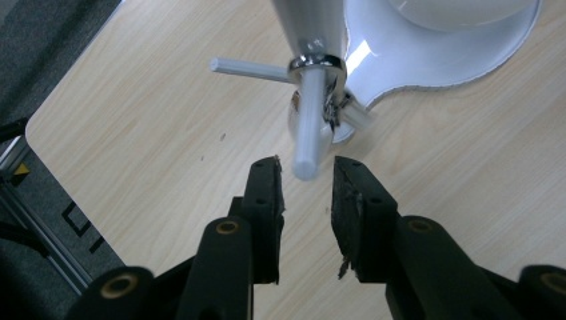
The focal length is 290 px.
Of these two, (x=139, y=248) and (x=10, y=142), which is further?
(x=10, y=142)

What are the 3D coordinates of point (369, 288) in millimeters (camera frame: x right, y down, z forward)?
(85, 127, 285)

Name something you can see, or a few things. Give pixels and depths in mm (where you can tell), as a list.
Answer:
- thinner white peg (247, 67): 147 mm
- chrome collar (318, 63)
- white horizontal plastic peg (310, 123): 88 mm

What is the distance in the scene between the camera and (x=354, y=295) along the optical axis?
28.8cm

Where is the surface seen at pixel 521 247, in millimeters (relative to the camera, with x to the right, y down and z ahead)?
(215, 79, 260)

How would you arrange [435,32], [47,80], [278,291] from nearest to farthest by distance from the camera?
[435,32], [278,291], [47,80]

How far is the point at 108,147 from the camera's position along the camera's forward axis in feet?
1.123

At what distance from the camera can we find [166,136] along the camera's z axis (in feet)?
1.079

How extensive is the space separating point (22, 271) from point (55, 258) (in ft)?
0.741

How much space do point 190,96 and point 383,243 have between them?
29.6cm

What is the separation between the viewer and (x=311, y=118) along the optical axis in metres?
0.090

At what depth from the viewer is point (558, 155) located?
10.06 inches

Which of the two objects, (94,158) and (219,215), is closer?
(219,215)

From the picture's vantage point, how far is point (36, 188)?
110.0 cm

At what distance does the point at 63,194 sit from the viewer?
107.0cm

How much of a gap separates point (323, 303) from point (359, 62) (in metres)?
0.244

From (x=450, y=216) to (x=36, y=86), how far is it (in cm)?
151.9

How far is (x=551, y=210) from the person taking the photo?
10.08 inches
